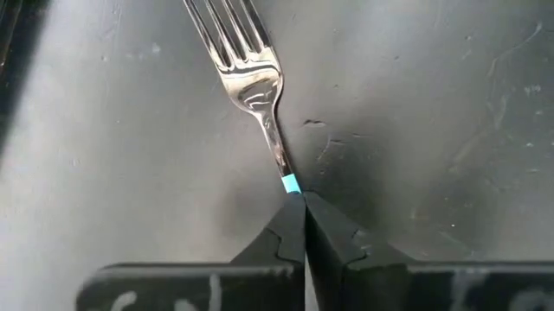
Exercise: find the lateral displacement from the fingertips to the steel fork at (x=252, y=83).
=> left 0.8 inches
